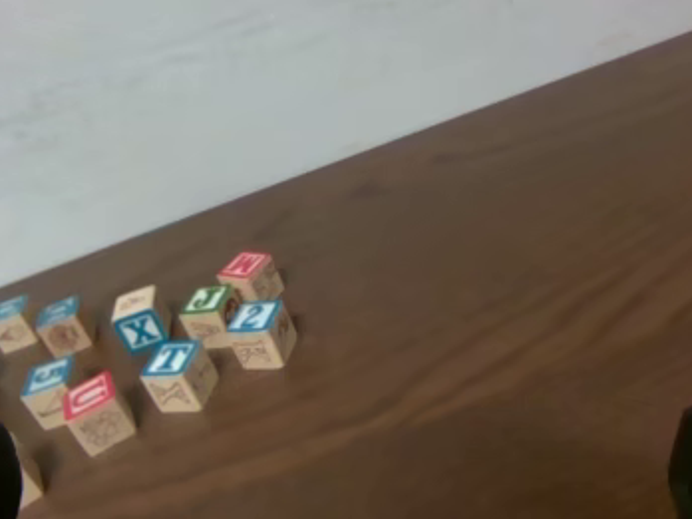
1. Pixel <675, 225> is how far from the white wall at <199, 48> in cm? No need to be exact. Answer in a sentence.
I get 39 centimetres.
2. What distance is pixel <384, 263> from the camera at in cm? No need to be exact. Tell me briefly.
45 centimetres, roughly.
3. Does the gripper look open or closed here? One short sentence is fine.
The gripper looks open, with its dark fingers far apart at the two sides of the view.
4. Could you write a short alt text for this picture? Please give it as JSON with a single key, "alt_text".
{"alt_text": "Wooden alphabet blocks grouped on the left side of a dark brown wood surface, with a pale surface behind it."}
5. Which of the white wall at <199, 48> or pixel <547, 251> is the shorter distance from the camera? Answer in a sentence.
Pixel <547, 251> is nearer the lens.
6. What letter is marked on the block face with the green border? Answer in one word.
J
